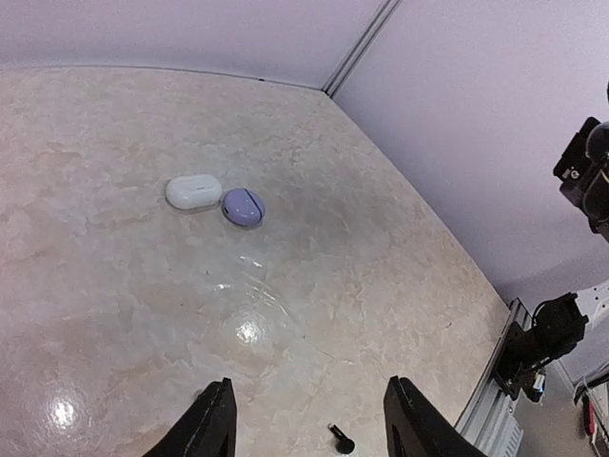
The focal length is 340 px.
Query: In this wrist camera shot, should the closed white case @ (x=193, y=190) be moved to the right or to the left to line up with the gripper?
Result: right
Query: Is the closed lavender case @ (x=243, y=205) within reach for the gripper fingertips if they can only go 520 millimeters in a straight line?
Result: yes
